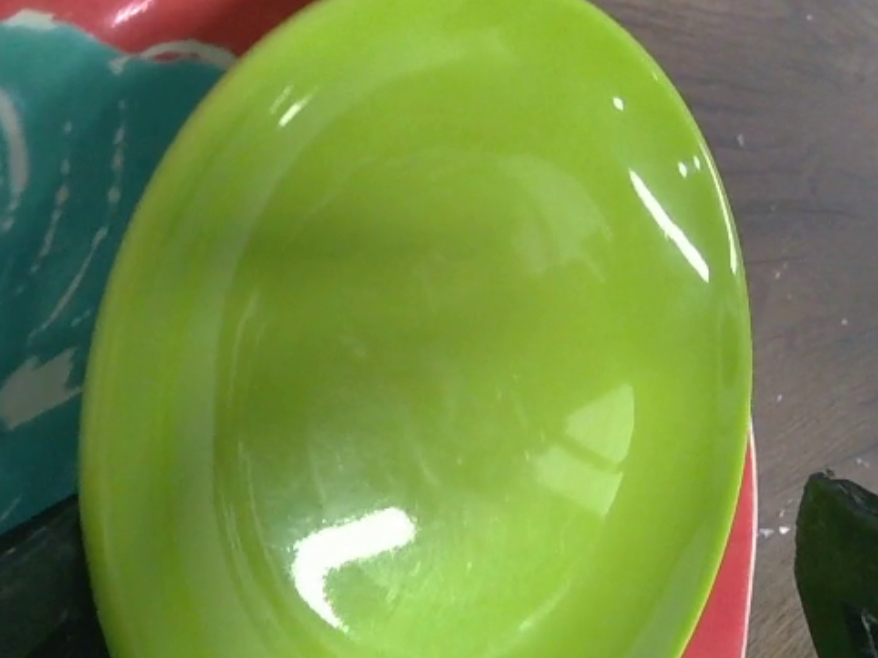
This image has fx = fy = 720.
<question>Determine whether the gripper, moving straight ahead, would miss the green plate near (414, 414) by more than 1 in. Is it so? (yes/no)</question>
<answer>No.</answer>
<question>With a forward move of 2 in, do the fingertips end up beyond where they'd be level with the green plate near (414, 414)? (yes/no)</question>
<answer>Yes.</answer>
